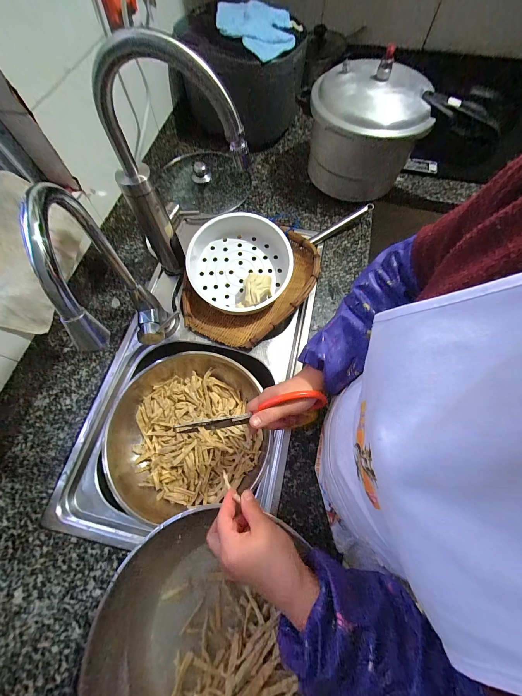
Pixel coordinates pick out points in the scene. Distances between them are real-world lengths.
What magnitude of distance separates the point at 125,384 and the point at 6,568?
1.038 feet

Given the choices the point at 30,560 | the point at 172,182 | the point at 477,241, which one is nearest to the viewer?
the point at 477,241

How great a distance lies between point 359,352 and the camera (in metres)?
0.345

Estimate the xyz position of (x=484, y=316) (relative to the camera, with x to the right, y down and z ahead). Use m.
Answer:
(0.127, -0.018, 0.151)

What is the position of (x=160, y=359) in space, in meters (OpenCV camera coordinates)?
(-0.209, 0.023, 0.555)

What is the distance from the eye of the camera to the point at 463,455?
126mm

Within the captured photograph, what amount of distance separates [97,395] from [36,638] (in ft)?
1.137

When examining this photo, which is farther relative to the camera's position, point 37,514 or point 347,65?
point 347,65

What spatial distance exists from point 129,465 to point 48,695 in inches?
11.32

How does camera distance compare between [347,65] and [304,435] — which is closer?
[304,435]

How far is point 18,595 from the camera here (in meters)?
0.394

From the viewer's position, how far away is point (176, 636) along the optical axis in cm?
35.7

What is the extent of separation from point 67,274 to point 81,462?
354mm

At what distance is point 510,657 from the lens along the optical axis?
0.380ft

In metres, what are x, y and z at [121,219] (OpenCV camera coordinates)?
(-0.349, -0.320, 0.664)

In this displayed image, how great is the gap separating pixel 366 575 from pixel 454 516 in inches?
7.64

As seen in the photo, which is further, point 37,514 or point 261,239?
point 261,239

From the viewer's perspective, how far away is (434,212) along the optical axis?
75.9 cm

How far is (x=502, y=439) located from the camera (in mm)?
112

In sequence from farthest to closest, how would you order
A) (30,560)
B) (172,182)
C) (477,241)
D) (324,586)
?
1. (172,182)
2. (30,560)
3. (324,586)
4. (477,241)

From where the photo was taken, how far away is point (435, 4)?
867 millimetres

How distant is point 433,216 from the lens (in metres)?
0.767

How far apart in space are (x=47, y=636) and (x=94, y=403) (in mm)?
331
